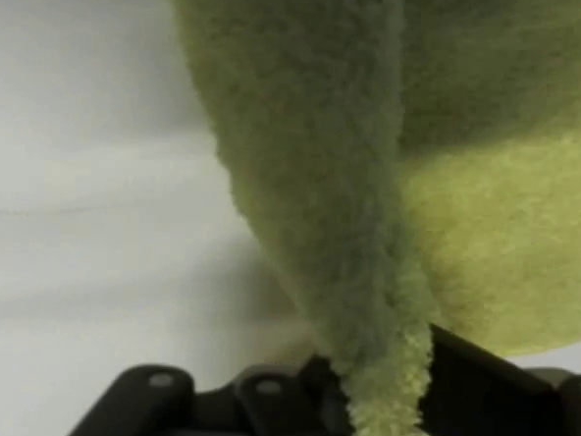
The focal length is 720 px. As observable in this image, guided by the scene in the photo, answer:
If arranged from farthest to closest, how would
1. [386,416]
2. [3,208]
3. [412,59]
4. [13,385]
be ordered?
[13,385] > [3,208] > [412,59] > [386,416]

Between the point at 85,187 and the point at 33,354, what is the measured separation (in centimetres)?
6.7

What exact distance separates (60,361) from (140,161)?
0.263ft

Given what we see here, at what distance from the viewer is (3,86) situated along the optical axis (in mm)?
173

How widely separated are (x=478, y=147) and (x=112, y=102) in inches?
3.54

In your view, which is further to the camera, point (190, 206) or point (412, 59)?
point (190, 206)

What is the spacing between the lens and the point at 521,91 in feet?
0.56

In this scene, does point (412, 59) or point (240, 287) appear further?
point (240, 287)

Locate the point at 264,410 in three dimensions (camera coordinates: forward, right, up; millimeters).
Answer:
(118, -4, -32)

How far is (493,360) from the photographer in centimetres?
14.0

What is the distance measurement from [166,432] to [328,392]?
0.03 meters

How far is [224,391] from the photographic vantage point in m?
0.12

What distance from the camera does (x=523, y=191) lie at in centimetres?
18.5

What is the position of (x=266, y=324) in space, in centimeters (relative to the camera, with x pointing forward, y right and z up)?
(22.3, -0.8, -3.3)

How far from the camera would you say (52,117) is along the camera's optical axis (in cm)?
17.8

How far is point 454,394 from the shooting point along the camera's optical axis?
0.15 metres

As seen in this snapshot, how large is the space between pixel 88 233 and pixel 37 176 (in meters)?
0.02

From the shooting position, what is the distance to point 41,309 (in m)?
0.21

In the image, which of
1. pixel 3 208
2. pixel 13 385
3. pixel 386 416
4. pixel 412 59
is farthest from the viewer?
pixel 13 385

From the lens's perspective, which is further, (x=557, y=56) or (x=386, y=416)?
(x=557, y=56)

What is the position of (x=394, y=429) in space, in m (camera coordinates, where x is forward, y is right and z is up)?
(0.147, 0.021, -0.043)

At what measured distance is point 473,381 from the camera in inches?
5.63
